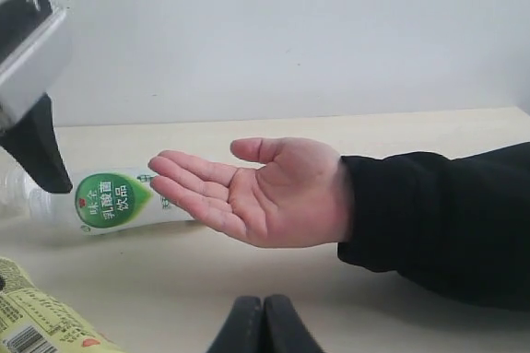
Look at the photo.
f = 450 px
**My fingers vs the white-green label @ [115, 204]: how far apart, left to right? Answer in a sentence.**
I need to move sideways to line up with the white-green label @ [115, 204], and the move is 0.127 m left.

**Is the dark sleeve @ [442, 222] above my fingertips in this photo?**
Yes.

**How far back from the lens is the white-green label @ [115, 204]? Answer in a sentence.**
The distance between the camera and the white-green label @ [115, 204] comes out to 0.417 m.

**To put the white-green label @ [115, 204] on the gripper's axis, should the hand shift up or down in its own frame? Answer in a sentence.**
For pointing at the white-green label @ [115, 204], the required vertical shift in the gripper frame is down.

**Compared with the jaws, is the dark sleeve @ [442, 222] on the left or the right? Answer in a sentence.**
To bring the tool in line with the dark sleeve @ [442, 222], nudge it right.

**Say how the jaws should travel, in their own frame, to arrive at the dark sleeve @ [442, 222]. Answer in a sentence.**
Measured from the fingertips in the tool frame, the dark sleeve @ [442, 222] lies 0.119 m right, 0.040 m down and 0.166 m forward.

